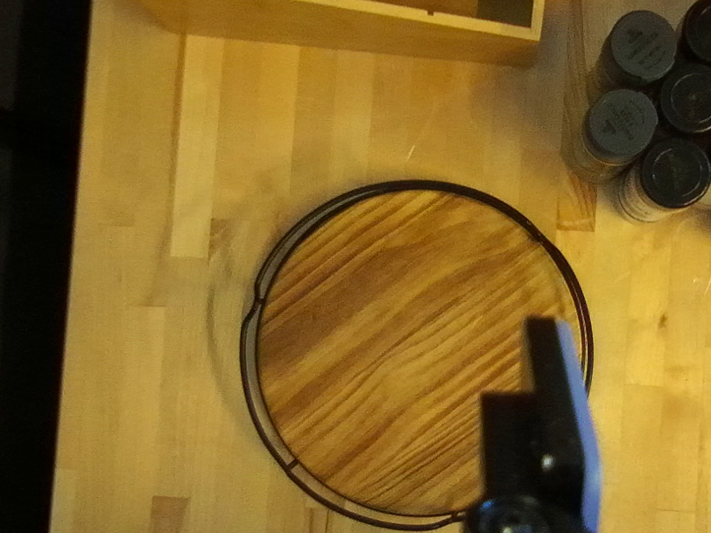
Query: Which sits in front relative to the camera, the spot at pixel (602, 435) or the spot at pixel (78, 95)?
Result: the spot at pixel (602, 435)
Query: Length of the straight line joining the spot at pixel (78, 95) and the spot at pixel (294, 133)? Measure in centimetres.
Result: 36 centimeters
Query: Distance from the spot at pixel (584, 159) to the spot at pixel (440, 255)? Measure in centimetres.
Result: 12 centimeters
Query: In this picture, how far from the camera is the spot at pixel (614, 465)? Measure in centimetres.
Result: 65 centimeters
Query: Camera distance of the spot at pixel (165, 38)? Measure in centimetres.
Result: 70 centimeters
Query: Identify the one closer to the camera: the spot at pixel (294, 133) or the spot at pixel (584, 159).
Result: the spot at pixel (584, 159)
